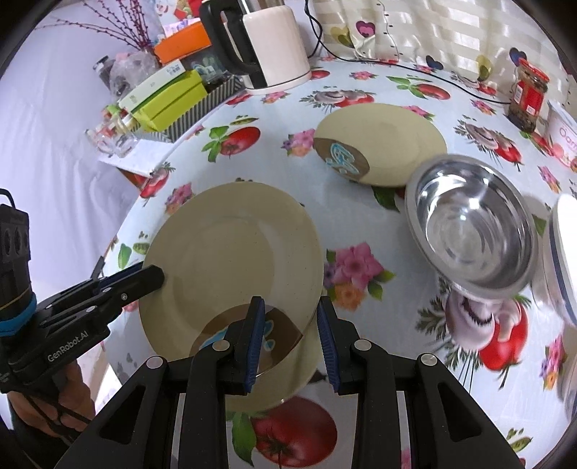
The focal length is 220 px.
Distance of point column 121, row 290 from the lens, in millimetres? about 120 mm
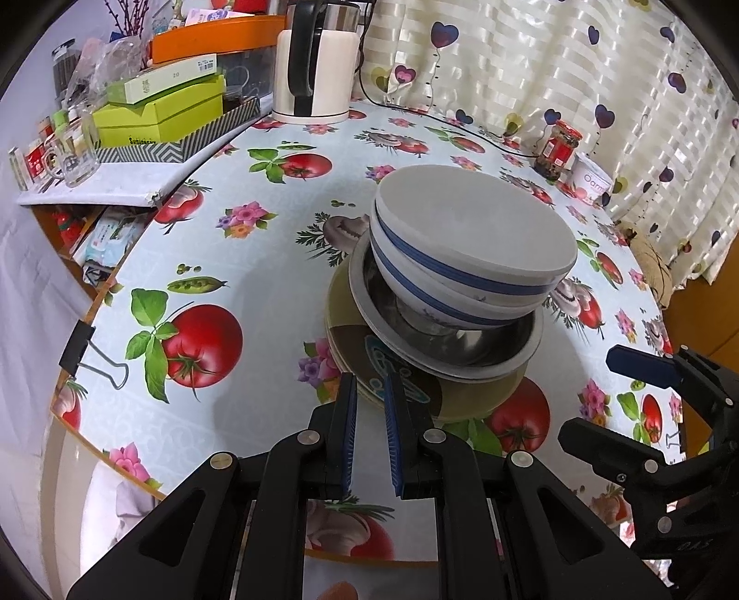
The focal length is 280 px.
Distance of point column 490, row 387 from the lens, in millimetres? about 159 mm
